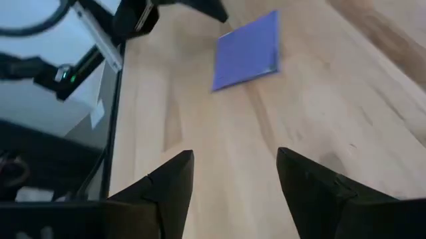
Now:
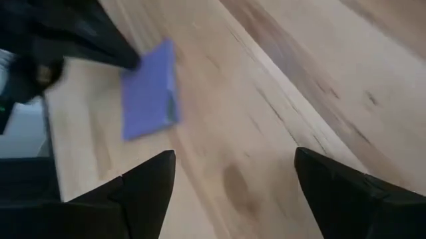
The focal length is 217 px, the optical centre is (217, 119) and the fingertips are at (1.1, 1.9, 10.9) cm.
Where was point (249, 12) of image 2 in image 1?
[372, 24]
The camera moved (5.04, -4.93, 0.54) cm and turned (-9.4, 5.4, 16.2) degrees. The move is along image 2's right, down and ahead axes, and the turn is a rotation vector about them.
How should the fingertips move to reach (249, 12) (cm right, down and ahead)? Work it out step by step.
In image 1: (372, 24)
Lens distortion: small
With the camera's turn undone = (372, 24) rotated by (9.4, -5.4, -16.2) degrees = (319, -55)
Shift in x = 319 - 249 = 70 px
Pixels from centre = 319 - 217 = 102 px
Depth = (focal length × move right - pixels from centre × move ahead) / shift = (217 × 5.04 - 102 × 0.54) / 70 = (1093.68 - 55.08) / 70 = 1038.6 / 70 = 14.8 cm
Right of the camera ≈ 2.2 cm
Down from the camera ≈ -7.5 cm
From the fingertips = (right, down, depth) - fingertips = (2.2, -7.5, 14.8) - (1.1, 1.9, 10.9) = (1.1, -9.4, 3.9) cm
Between the fingers? no
